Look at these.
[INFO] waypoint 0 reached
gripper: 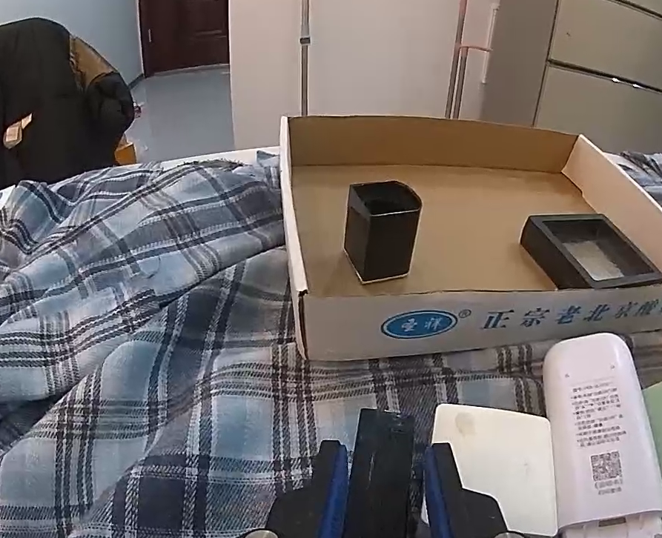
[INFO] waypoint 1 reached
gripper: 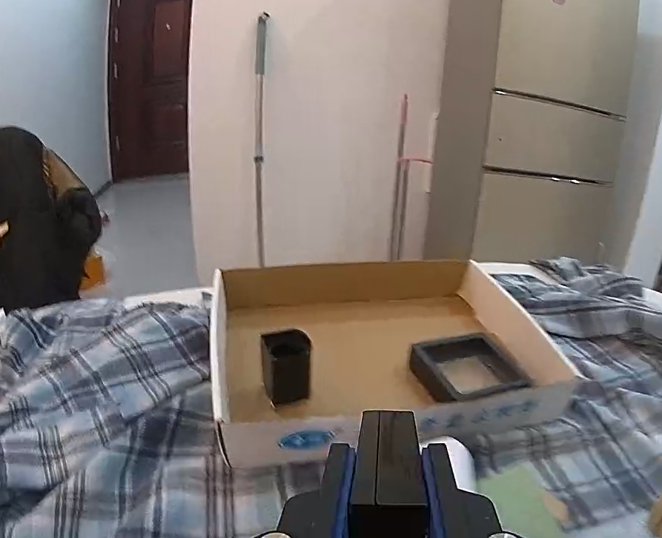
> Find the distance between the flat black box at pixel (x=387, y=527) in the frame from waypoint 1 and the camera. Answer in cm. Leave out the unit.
8.1
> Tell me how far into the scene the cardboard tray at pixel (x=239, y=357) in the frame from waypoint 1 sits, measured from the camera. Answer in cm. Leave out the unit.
34.1
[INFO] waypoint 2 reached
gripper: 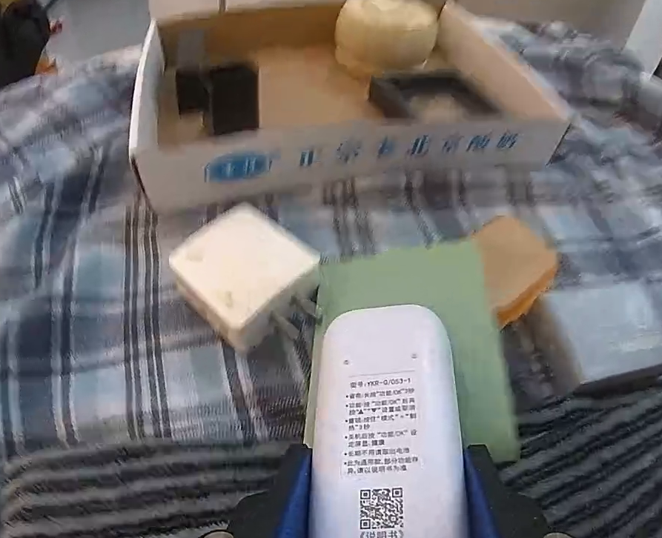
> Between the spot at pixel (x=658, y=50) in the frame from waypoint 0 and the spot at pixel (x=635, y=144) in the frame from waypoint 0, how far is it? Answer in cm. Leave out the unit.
34.9
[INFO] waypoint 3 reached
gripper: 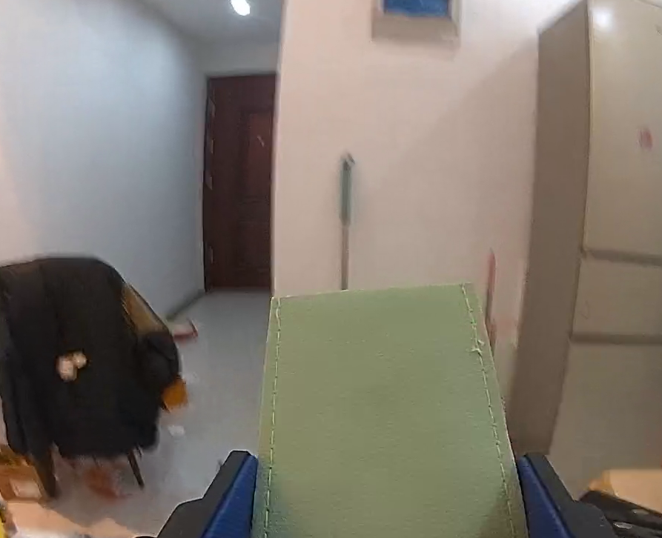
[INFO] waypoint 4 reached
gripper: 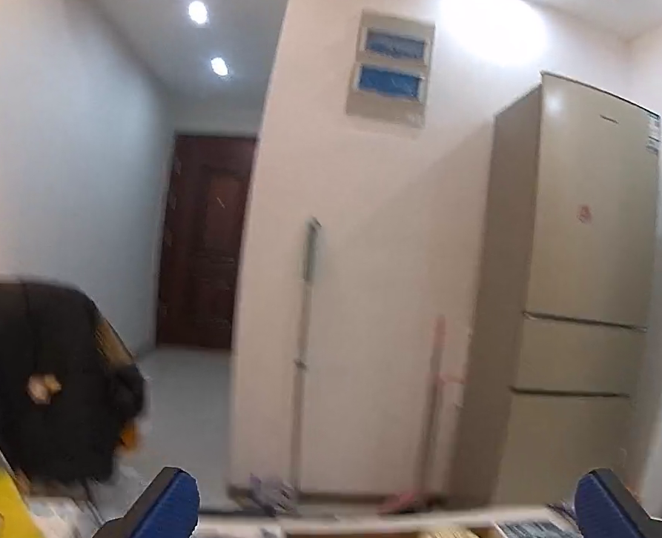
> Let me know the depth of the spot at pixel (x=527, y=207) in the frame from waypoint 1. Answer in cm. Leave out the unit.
138.5
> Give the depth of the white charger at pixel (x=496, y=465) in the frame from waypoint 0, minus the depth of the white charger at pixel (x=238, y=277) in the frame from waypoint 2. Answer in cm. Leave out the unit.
-4.4
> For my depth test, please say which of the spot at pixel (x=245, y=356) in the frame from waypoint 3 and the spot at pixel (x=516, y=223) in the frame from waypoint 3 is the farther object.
spot at pixel (x=245, y=356) in the frame from waypoint 3
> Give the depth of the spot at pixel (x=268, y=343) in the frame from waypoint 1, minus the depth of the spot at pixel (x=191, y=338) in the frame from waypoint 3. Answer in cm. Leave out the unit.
-294.4
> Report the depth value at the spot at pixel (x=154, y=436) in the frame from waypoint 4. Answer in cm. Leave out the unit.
229.6
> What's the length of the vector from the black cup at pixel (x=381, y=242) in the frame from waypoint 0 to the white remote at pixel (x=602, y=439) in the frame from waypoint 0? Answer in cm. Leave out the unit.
13.2
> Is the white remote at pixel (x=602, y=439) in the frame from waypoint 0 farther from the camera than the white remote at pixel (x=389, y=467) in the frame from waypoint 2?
yes
